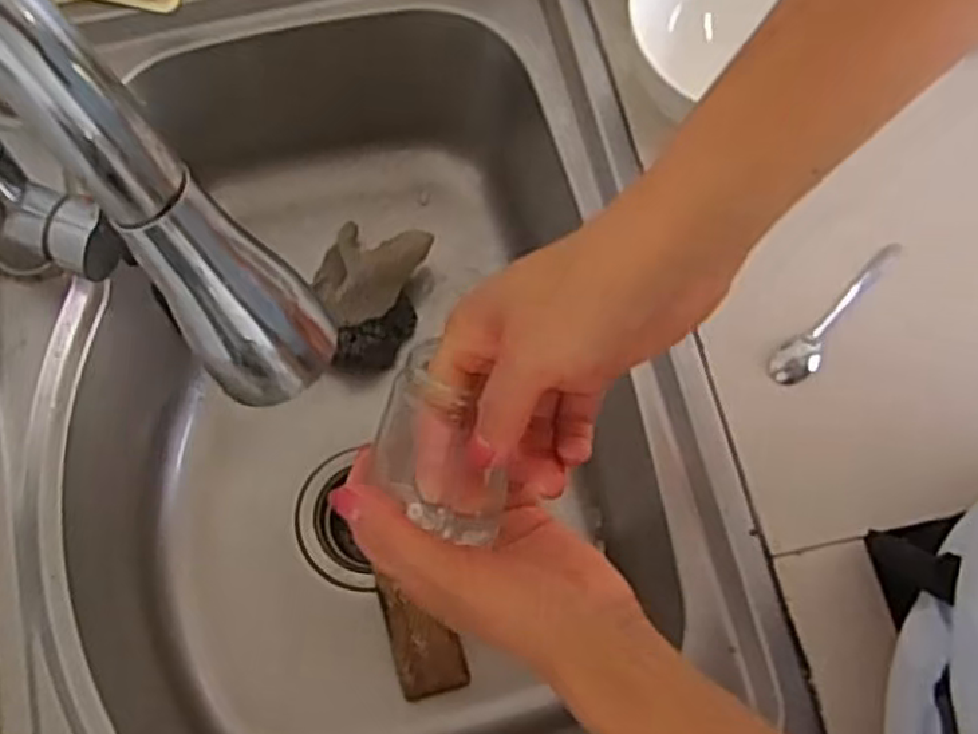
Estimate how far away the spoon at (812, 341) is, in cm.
54.7
